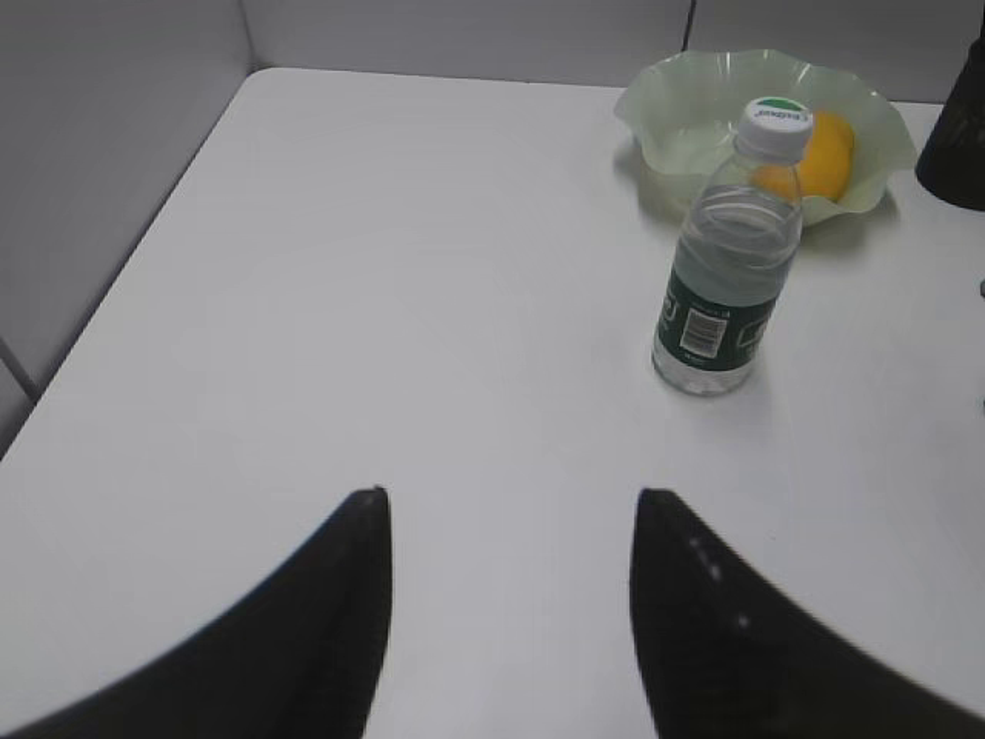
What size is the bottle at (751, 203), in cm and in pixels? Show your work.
True span: about 17.2 cm
Endpoints: (686, 391), (788, 99)
Apparent span = sqrt((788 - 686)^2 + (391 - 99)^2) = 309 px
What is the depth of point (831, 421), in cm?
44.0
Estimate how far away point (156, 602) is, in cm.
36.1
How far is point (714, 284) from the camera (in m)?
0.392
